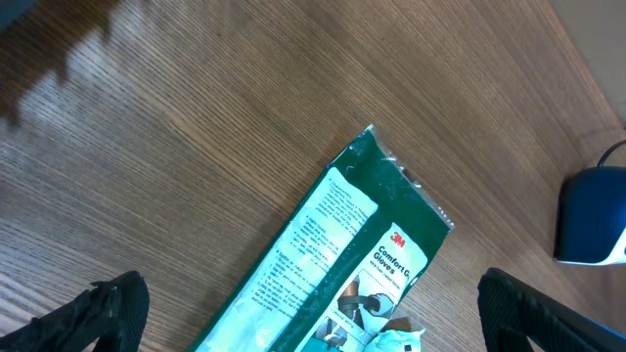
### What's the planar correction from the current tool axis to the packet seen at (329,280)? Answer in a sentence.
The gripper should go 0.013 m to the right and 0.109 m down.

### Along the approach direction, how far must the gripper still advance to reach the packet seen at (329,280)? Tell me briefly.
0.116 m from the fingertips.

